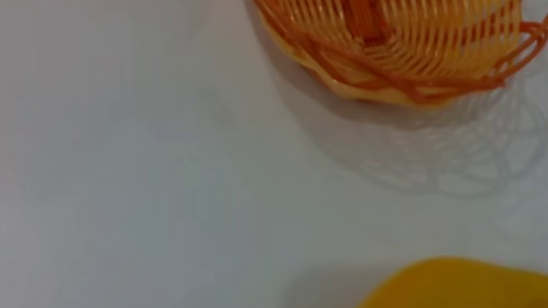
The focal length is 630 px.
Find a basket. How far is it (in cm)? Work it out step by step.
Location: (400, 13)
Endpoints: (260, 14), (521, 14)
Size in the image = 521 - 260 = 261 px
Actual size ≈ 10.4 cm
Distance = focal length * actual size / size in the image = 630 * 10.4 / 261 = 25.1 cm
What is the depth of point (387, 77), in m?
0.207
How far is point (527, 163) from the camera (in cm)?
24.5
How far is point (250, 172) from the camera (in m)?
0.238
